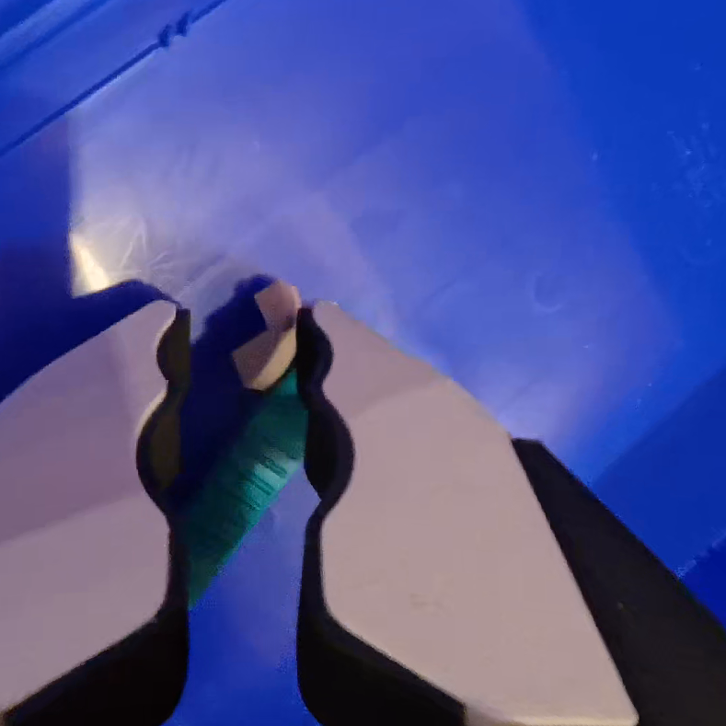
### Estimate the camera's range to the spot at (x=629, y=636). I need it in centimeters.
The depth is 7.6 cm.

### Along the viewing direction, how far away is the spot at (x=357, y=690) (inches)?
Close to 2.8 in.

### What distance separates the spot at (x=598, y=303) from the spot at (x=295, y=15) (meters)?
That's roughly 0.097 m.

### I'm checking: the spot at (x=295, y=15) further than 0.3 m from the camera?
no

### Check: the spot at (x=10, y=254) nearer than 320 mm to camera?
yes

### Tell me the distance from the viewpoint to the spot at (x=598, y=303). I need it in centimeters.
Estimated at 19.0 cm.

